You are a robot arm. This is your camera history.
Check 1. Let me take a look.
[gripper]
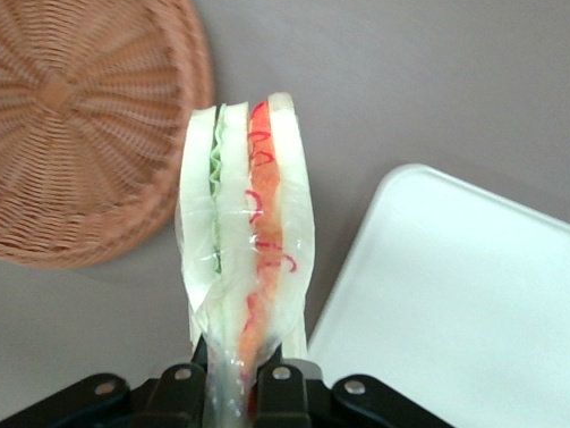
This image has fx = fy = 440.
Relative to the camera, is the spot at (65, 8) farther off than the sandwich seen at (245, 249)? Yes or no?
yes

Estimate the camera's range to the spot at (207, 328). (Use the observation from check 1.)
13.2 cm

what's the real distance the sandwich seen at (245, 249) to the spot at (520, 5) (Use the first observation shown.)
35.6 cm

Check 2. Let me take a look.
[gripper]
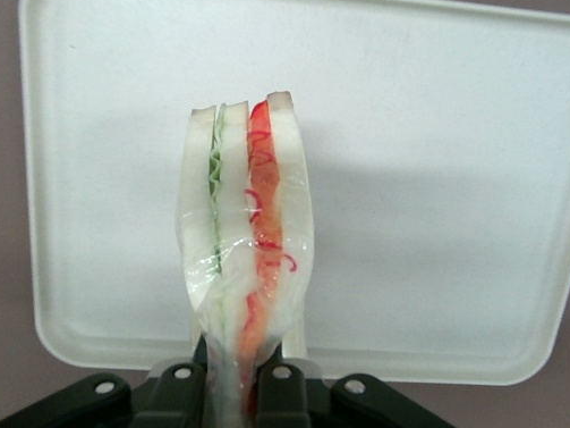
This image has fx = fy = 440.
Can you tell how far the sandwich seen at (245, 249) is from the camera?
13.9 cm

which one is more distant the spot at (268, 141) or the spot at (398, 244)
the spot at (398, 244)

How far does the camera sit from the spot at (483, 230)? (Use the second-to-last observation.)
40.3 cm

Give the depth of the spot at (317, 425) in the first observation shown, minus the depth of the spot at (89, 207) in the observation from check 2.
-18.5 cm

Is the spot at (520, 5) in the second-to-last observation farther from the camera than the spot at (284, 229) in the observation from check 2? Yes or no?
yes

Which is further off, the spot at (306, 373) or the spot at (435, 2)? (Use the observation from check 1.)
the spot at (435, 2)

